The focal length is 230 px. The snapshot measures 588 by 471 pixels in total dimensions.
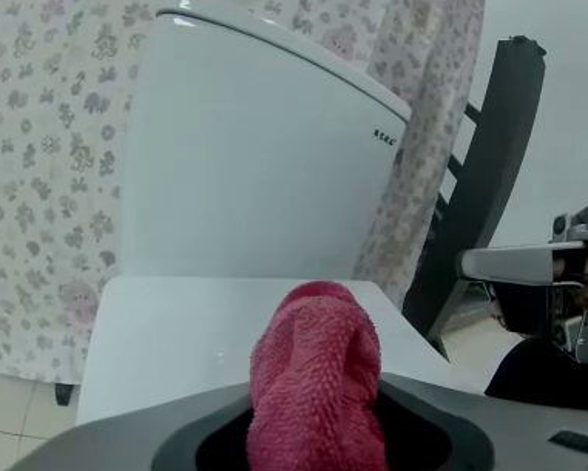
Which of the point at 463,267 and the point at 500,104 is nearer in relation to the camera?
the point at 463,267

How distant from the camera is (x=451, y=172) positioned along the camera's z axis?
0.767m

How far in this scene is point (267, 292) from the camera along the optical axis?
0.254 m

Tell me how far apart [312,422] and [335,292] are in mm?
53

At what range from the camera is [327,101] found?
0.258m

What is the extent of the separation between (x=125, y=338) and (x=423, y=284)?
0.905m

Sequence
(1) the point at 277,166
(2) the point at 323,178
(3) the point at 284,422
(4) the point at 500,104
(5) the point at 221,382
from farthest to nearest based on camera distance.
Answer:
1. (4) the point at 500,104
2. (2) the point at 323,178
3. (1) the point at 277,166
4. (5) the point at 221,382
5. (3) the point at 284,422

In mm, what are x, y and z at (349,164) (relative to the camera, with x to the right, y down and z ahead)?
(74, -98, 305)

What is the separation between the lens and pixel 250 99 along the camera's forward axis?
22.8 centimetres

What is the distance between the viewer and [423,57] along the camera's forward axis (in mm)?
544

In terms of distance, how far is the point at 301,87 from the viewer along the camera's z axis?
24.1 cm

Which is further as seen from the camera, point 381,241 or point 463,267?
point 381,241

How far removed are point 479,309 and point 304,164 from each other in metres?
1.685

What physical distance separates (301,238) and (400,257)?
648 mm

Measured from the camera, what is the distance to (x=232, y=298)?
22.8 centimetres

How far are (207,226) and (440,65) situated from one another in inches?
34.06

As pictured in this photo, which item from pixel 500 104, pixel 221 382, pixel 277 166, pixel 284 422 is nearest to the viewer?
pixel 284 422

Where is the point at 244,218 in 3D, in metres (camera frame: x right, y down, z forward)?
(-0.058, -0.020, 0.274)

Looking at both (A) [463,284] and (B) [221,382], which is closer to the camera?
(B) [221,382]

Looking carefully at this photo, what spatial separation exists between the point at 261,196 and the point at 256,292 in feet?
0.360

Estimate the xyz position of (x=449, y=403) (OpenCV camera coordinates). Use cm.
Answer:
(5.2, 5.7, 5.6)

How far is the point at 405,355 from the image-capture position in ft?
0.745

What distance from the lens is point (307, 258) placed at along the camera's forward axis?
0.336 m
